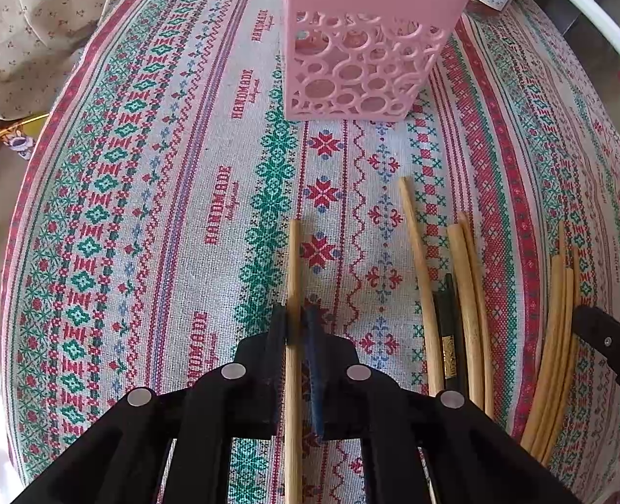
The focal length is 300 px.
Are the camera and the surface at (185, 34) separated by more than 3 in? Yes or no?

yes

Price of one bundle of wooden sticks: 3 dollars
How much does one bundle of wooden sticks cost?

3 dollars

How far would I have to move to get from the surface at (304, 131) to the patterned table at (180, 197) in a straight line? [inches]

2.8

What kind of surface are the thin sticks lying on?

A cloth-covered table

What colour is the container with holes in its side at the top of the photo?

The container is pink.

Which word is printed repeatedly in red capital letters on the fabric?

The word "HANDMADE" is printed repeatedly on it.

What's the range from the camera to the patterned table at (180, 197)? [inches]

5.3

